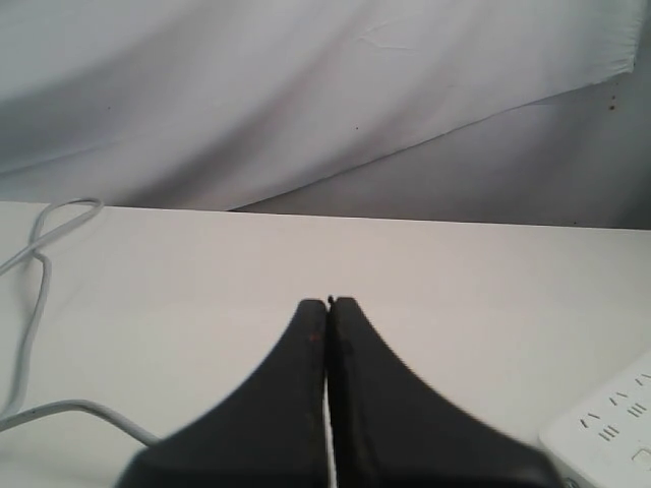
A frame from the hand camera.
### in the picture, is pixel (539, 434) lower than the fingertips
yes

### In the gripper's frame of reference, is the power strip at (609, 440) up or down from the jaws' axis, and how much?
down by 19.2 cm

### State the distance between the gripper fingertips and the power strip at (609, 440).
about 32.3 cm

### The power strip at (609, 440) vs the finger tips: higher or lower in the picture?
lower

